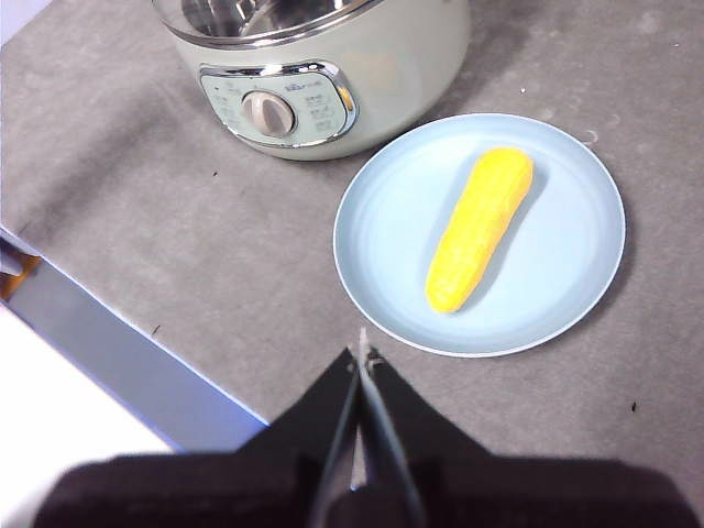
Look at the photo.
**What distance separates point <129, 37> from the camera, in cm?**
62.4

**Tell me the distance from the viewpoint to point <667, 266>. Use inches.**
12.8

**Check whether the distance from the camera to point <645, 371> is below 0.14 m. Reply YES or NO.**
NO

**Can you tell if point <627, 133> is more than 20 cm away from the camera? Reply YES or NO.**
YES

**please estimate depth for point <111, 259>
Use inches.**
17.8

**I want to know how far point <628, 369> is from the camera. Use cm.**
30.1

